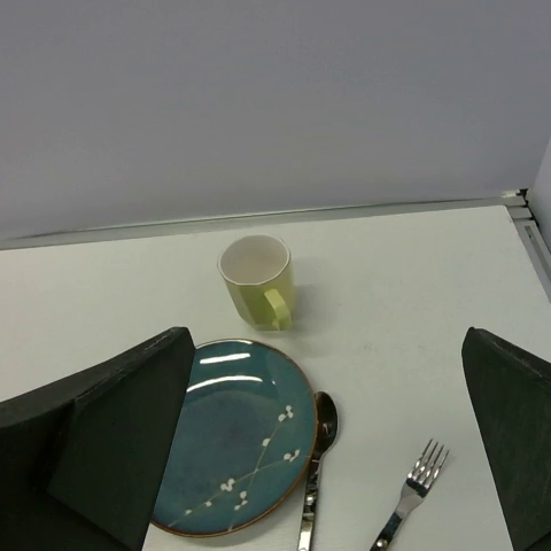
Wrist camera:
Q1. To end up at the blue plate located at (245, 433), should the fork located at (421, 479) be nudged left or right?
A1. Left.

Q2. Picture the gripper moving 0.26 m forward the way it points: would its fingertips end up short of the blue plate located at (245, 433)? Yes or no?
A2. No.

